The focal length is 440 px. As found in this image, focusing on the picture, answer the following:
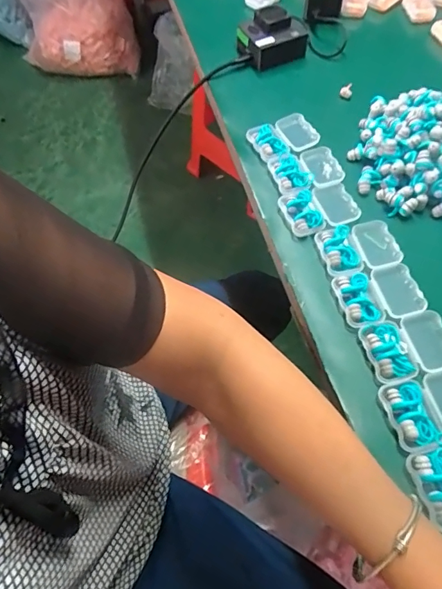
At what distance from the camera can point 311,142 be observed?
1.751ft

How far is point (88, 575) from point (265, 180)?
41.9cm

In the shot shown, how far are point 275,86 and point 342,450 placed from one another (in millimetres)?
515

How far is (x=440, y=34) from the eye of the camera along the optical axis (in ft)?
2.083

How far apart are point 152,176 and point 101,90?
59.0cm

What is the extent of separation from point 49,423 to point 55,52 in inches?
78.34

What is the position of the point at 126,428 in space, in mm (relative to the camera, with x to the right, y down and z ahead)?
(-90, 127, 418)

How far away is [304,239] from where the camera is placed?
0.463 meters

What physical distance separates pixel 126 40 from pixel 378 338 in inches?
77.11

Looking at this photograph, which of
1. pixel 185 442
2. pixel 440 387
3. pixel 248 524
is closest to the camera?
pixel 440 387

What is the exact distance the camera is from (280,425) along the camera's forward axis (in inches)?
10.82

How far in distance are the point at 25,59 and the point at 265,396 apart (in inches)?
88.89

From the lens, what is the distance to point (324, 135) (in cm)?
55.7

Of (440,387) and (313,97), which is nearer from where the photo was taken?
(440,387)

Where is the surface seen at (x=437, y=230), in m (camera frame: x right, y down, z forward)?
(0.233, -0.069, 0.475)

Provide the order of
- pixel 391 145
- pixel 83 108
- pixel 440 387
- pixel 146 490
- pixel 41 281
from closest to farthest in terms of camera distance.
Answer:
pixel 41 281, pixel 440 387, pixel 146 490, pixel 391 145, pixel 83 108

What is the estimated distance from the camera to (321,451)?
26.8 cm

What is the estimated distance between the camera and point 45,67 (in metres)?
1.928

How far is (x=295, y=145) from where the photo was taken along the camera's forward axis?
1.757ft

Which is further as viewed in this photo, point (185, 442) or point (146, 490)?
point (185, 442)

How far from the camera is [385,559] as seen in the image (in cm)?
25.0

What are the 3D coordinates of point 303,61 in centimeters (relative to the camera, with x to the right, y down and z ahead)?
(11.7, -33.0, 62.6)
